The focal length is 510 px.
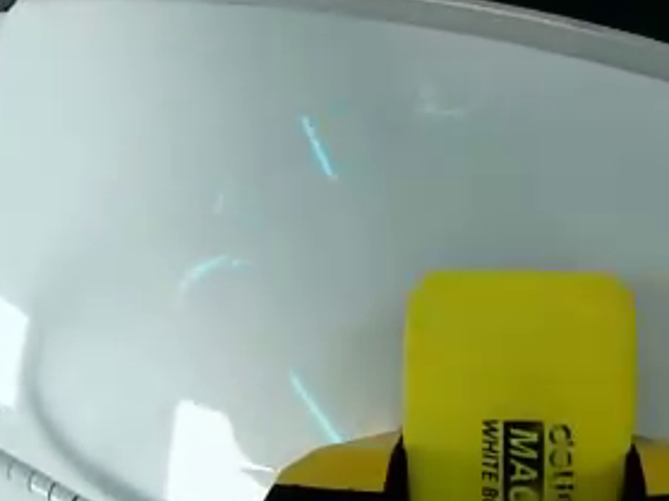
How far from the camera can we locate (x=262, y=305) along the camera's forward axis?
14.5 centimetres

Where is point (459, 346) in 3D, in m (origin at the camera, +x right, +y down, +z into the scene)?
(0.024, 0.019, 0.095)

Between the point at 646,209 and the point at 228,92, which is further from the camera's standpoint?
the point at 228,92

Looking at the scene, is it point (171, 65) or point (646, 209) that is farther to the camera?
point (171, 65)

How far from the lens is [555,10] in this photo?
0.145 metres

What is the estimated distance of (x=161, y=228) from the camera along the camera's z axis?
0.533 ft

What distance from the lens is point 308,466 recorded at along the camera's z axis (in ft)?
0.301

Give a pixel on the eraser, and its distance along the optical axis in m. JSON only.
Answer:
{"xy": [519, 432], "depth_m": 0.088}

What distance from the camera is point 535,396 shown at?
8.8 centimetres

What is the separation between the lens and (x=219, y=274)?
0.152 metres

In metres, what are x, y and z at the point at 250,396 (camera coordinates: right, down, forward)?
(-0.026, 0.041, 0.140)

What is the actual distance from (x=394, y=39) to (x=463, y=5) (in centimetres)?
2.7

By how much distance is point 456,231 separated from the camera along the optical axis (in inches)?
5.27

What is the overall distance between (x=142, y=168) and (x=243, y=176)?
0.044 metres

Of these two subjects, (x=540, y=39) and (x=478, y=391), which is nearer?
(x=478, y=391)

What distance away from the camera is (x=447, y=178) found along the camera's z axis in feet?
0.454

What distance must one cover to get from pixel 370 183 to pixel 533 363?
74 millimetres

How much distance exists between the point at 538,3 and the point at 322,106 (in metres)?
0.081
